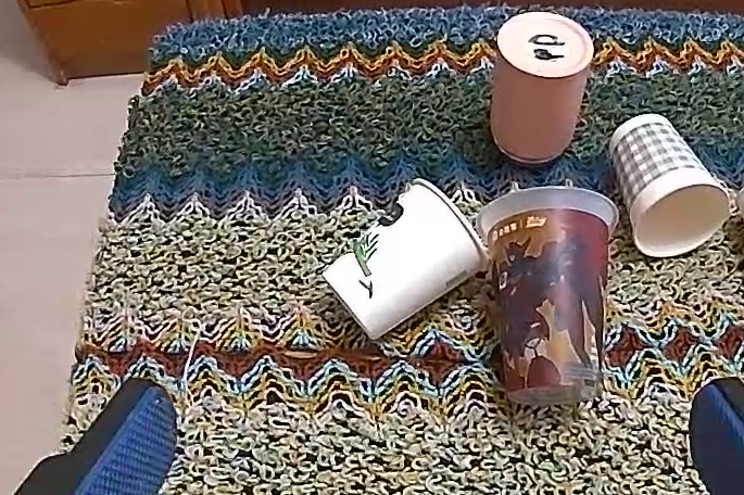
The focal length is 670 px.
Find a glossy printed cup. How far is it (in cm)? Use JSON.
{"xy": [550, 306], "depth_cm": 36.1}
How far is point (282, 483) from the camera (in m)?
0.368
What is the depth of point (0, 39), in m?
1.596
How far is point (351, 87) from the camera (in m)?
0.548
